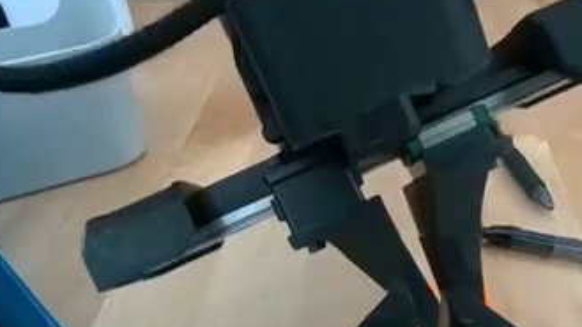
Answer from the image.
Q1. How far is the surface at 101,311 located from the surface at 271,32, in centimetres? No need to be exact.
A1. Approximately 19 cm.

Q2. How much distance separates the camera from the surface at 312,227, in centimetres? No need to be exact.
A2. 17 cm or so.

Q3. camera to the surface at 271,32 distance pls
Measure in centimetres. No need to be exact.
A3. About 12 cm.

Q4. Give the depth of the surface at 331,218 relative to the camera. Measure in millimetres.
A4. That's 168 mm.

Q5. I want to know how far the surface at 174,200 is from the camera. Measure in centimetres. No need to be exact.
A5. 17 cm from the camera.

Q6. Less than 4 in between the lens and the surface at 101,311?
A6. no

